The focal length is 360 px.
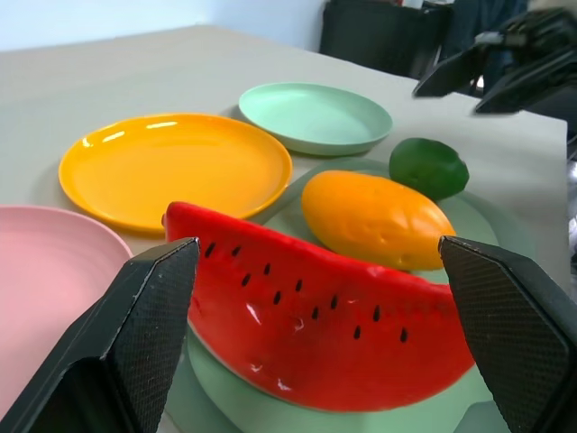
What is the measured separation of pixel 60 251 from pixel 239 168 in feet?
0.552

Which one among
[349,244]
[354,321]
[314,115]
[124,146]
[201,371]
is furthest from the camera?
[314,115]

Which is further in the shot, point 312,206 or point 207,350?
point 312,206

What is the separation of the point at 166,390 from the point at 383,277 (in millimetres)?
87

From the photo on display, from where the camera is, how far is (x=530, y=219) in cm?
32.9

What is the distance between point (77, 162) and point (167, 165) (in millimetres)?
77

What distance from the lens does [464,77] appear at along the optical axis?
0.306m

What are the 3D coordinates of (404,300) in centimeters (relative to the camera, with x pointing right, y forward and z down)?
(4.4, 13.3, 3.1)

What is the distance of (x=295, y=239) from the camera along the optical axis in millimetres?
146

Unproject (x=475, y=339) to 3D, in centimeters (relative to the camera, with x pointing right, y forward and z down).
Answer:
(4.4, 8.3, 2.9)

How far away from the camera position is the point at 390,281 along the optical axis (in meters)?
0.134

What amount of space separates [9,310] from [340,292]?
0.193 meters

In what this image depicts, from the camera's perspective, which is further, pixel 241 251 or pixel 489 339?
pixel 241 251

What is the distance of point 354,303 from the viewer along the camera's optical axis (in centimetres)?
14.0

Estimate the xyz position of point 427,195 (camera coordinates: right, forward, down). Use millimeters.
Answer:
(120, 304, -20)

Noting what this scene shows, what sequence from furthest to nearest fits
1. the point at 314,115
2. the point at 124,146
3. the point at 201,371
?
the point at 314,115 → the point at 124,146 → the point at 201,371

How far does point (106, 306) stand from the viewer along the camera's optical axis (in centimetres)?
6.4

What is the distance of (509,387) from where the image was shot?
0.070m

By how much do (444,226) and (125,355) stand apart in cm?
21.3

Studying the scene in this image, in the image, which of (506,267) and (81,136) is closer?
(506,267)

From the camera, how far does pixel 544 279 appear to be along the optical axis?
69mm

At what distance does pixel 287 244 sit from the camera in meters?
0.145

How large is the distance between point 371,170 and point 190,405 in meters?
0.282
